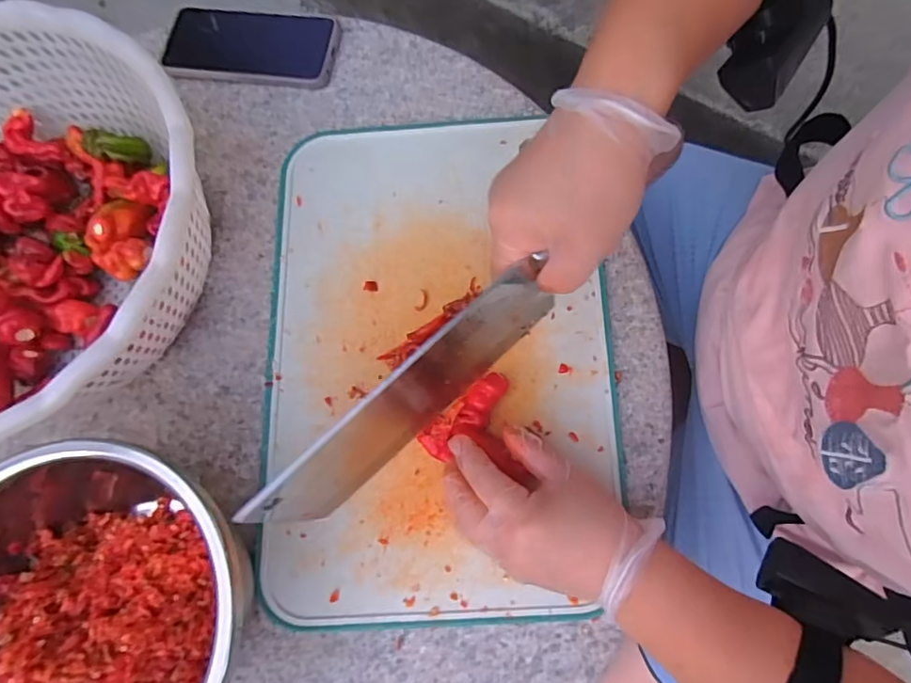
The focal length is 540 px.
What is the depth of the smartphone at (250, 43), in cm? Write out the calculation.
Opposite edges: (167, 38), (335, 54)
True span parallel to the image plane ≈ 15.9 cm
Apparent span = √((335 − 167)² + (54 − 38)²) = 169 px
Depth = focal length × true span / apparent span = 540 × 15.9 / 169 = 50.8 cm
